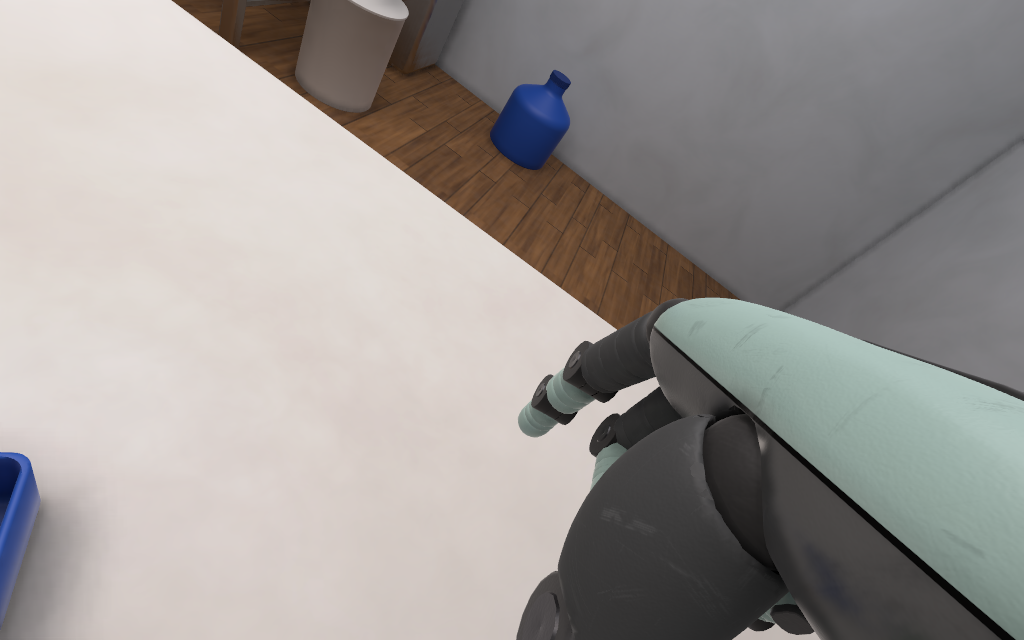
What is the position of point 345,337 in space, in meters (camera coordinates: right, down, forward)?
(-0.158, 0.017, 0.468)

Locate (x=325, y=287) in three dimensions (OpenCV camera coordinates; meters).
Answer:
(-0.187, -0.033, 0.492)

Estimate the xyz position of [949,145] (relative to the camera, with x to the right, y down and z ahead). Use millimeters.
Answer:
(2041, -814, 2294)

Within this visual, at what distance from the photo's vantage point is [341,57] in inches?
73.95

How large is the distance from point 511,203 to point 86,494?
6.959 feet

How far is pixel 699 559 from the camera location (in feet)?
0.223

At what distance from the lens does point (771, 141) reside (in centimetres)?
251.1

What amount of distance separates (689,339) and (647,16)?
2786mm

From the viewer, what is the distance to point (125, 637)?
273mm

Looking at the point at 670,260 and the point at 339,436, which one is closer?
the point at 339,436

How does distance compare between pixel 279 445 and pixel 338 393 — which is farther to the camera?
pixel 338 393

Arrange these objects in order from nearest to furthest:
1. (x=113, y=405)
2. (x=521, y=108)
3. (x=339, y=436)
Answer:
(x=113, y=405) < (x=339, y=436) < (x=521, y=108)

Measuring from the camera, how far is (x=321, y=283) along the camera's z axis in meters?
0.493

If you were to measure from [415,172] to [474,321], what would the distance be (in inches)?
64.43

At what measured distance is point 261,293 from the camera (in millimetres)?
450

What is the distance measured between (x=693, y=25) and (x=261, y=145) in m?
2.433

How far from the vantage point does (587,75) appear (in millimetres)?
2606

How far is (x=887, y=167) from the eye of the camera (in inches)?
95.22

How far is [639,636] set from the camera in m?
0.074

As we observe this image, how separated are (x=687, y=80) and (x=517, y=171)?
0.964 meters

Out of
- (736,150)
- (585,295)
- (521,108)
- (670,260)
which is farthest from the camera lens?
(670,260)

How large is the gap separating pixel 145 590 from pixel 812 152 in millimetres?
2969

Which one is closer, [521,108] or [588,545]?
[588,545]
